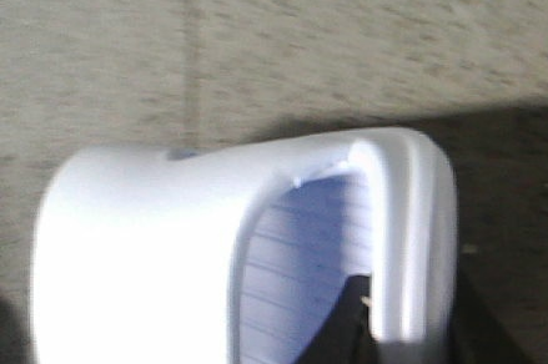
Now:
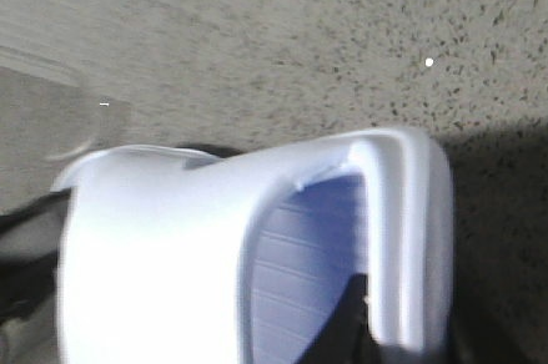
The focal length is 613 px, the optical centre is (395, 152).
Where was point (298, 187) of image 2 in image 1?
moved
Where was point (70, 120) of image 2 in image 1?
out of view
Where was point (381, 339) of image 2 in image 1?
moved
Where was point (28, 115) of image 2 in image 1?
out of view
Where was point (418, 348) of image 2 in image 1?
moved
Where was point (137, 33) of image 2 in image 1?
out of view
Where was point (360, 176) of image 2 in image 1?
moved
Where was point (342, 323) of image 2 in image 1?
on the gripper
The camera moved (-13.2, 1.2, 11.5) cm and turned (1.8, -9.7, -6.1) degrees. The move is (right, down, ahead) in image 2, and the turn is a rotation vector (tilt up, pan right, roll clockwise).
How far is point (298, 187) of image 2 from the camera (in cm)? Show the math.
In image 1: it moved, so can't triangulate
Depth by eye ≈ 14.1 cm
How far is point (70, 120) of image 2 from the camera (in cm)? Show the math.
In image 1: out of view, so can't triangulate
Depth by eye ≈ 46.2 cm
